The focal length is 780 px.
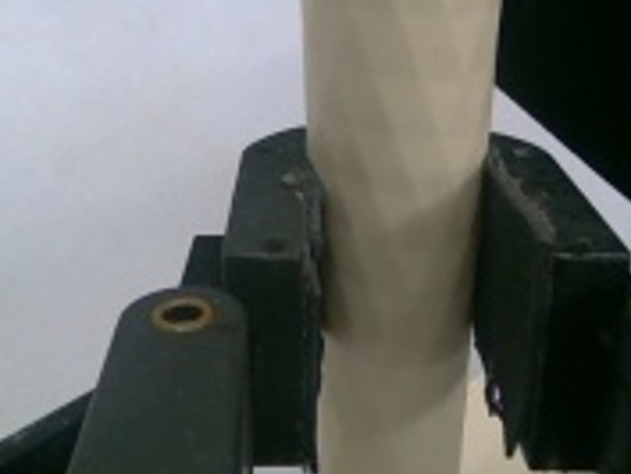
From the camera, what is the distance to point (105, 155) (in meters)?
0.247

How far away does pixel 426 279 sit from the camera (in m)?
0.093

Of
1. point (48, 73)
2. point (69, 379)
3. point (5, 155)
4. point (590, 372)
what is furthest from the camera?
point (48, 73)

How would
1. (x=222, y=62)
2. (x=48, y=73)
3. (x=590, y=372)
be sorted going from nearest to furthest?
(x=590, y=372)
(x=48, y=73)
(x=222, y=62)

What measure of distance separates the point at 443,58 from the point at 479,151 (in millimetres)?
15

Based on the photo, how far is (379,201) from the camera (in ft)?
0.287

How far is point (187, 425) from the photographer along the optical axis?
60 millimetres

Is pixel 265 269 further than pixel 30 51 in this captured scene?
No

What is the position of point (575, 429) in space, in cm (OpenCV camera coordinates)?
(2.7, 2.0, 8.3)

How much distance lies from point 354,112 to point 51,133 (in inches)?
7.36

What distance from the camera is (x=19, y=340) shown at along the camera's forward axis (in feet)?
0.658

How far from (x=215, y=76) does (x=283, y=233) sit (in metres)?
0.220

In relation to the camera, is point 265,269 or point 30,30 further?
point 30,30

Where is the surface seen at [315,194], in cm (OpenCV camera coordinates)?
(0.0, -0.5, 8.8)

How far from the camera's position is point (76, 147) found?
0.244 meters

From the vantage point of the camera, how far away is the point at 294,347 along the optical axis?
0.259ft

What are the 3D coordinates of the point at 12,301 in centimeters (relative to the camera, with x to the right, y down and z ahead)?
(-8.1, 1.7, 20.6)

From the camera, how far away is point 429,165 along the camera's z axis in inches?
3.36

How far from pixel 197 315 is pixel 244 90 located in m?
0.223

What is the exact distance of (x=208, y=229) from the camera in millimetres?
243

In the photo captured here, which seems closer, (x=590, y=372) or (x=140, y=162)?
(x=590, y=372)

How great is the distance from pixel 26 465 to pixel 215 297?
2.2 centimetres

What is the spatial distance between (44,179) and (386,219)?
17.1 cm
